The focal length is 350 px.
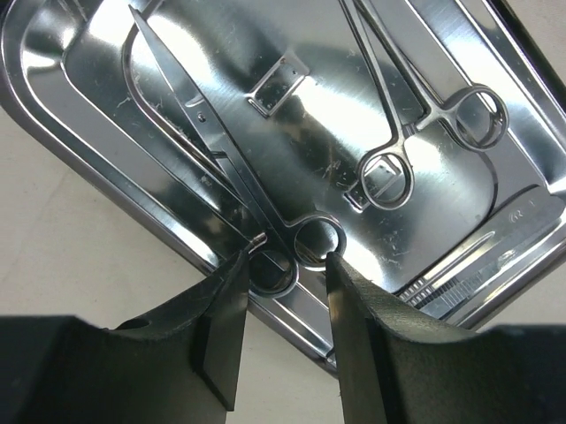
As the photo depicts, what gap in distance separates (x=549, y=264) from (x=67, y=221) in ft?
0.76

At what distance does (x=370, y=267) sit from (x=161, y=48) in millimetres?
132

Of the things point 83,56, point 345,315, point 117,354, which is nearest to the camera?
point 117,354

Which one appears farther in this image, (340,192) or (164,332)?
(340,192)

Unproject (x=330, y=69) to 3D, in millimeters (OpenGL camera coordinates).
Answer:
(16, 61, -142)

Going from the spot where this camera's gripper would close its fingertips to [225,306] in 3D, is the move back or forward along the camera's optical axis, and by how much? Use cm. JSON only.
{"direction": "back", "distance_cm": 5.6}

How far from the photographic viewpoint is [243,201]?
0.514 feet

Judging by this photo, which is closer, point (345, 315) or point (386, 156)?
point (345, 315)

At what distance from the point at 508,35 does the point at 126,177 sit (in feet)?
0.56

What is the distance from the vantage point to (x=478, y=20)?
13.8 centimetres

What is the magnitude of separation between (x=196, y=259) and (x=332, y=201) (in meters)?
0.07

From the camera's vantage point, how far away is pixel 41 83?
13.8 centimetres

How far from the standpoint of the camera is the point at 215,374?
0.272ft

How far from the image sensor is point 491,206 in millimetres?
163

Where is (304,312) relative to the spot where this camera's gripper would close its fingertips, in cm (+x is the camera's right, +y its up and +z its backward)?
(0.9, -3.0, -2.6)

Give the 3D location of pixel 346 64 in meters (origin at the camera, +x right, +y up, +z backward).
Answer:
(0.023, 0.062, -0.142)

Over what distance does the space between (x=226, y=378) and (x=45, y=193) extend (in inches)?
4.69

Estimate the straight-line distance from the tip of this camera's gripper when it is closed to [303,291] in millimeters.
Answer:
29

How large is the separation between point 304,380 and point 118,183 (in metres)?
0.14

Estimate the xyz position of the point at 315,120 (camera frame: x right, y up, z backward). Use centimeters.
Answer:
(1.1, 4.1, -14.8)

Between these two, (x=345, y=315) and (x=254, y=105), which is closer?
(x=345, y=315)

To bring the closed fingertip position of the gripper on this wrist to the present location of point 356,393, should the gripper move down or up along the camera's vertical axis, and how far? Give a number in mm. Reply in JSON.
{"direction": "down", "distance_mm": 24}

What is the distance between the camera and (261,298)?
171mm

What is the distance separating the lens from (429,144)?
15.3 cm

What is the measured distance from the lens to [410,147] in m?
0.15

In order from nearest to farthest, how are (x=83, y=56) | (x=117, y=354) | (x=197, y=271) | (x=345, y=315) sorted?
(x=117, y=354) → (x=345, y=315) → (x=83, y=56) → (x=197, y=271)

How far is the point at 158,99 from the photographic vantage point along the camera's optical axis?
0.14 m
